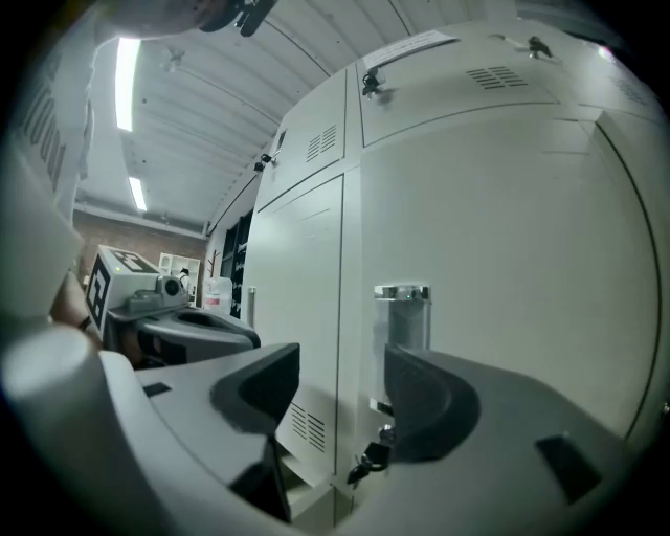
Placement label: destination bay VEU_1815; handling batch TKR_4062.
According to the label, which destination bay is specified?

VEU_1815

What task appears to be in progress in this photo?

A gripper appears to be reaching for the handle of a cabinet door.

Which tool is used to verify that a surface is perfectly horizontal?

A spirit level

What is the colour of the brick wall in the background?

Brown

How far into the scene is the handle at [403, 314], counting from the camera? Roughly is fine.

The camera is 12 centimetres from the handle at [403, 314].

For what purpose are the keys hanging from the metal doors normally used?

Locking and unlocking the doors

